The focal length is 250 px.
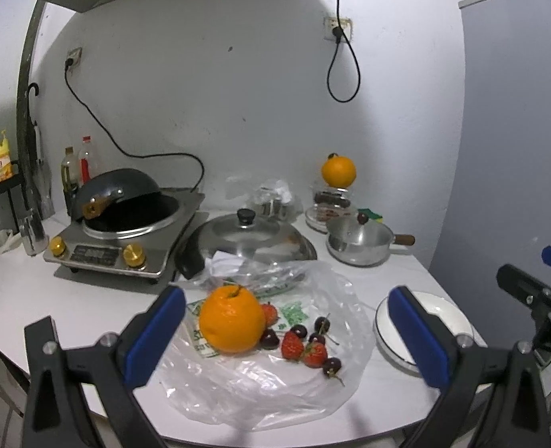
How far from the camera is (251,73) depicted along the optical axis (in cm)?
65.1

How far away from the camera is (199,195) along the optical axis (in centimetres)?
71.1

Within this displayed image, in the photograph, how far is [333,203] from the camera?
0.69 meters

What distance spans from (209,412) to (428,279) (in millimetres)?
521

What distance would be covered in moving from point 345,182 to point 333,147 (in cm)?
17.7

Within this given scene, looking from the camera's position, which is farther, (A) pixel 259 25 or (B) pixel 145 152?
(B) pixel 145 152

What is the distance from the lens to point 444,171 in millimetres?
787

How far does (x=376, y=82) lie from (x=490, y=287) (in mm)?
709

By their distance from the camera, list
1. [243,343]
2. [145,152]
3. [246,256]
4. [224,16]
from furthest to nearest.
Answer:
[145,152]
[224,16]
[246,256]
[243,343]

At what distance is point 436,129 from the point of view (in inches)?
28.38

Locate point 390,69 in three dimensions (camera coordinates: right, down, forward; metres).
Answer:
(0.383, -0.522, 0.638)

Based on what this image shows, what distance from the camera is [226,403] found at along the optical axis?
23.2 centimetres

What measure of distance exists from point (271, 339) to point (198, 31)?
853 mm

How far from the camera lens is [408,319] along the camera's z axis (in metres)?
0.09

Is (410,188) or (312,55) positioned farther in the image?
(410,188)

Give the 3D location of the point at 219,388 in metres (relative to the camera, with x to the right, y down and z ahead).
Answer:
(-0.069, 0.200, 0.244)

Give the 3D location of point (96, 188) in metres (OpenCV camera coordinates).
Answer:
(-0.457, -0.087, 0.498)

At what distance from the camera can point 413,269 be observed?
1.730 feet

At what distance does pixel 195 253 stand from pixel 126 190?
0.26 meters

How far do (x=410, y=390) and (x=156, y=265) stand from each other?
0.45m

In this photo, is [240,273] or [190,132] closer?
[240,273]

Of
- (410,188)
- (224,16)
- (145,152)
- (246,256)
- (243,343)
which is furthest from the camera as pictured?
(410,188)

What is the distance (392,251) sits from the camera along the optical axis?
1.984 ft
